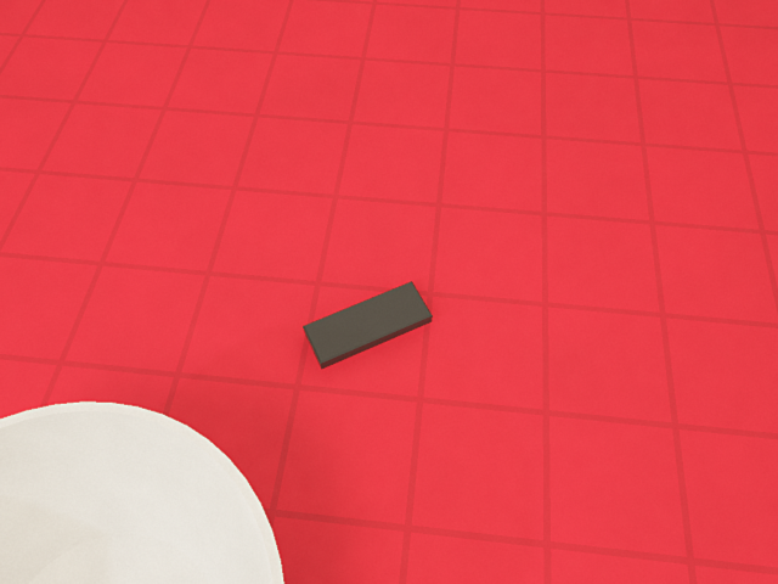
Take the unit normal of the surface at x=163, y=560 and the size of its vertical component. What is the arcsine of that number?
approx. 90 degrees
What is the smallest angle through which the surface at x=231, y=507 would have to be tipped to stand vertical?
approx. 23 degrees
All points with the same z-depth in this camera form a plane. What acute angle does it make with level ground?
approx. 32 degrees
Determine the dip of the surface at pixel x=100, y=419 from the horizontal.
approx. 80 degrees
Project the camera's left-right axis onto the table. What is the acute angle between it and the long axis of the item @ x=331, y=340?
approx. 26 degrees
